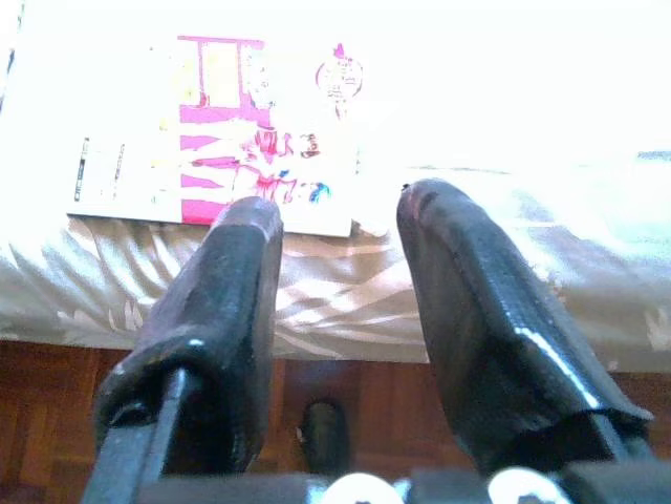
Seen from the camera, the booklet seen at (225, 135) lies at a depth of 31.1 cm.
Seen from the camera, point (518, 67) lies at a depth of 31.8 cm.
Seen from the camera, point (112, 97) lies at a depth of 31.8 cm.
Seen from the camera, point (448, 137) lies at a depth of 31.4 cm.
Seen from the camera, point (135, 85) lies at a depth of 31.8 cm.
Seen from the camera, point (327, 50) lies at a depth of 31.5 cm.
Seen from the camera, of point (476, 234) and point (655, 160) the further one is point (655, 160).
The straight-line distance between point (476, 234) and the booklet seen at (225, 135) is 27.7 cm.
